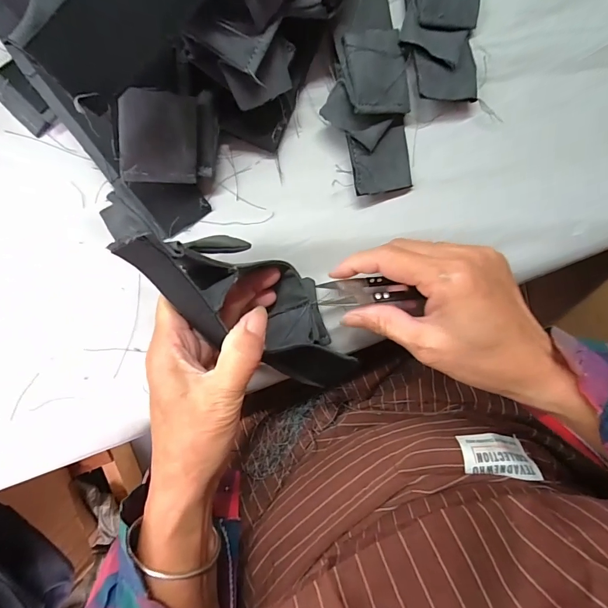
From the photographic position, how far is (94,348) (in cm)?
27.5

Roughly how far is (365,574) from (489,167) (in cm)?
26.9

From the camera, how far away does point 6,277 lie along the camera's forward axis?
10.62 inches

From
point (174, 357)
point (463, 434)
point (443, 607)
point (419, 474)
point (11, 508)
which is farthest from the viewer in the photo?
point (11, 508)

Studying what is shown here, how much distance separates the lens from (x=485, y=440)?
0.29 meters

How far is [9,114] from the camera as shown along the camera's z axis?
0.866ft

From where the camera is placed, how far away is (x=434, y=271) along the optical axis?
8.03 inches

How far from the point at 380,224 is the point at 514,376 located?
132 mm

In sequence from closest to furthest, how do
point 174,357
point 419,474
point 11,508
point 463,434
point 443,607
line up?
point 443,607 < point 174,357 < point 419,474 < point 463,434 < point 11,508

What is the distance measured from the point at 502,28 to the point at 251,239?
234 mm

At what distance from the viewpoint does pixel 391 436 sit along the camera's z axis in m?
0.30

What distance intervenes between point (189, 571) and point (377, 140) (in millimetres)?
295

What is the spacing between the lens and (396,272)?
0.22 metres

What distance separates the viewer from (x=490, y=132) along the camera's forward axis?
0.892ft

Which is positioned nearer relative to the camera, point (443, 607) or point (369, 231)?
point (443, 607)

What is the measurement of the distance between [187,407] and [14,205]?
0.672ft

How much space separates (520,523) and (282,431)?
215mm

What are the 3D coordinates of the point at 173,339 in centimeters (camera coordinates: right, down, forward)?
(-7.6, 2.1, 21.7)

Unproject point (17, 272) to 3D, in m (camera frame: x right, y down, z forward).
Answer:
(-0.207, -0.023, 0.270)

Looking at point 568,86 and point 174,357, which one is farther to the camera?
point 568,86

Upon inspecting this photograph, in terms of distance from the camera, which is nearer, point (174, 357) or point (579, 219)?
point (174, 357)

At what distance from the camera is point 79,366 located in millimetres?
275

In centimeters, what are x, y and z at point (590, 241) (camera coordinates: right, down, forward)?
(20.7, -4.5, 27.1)
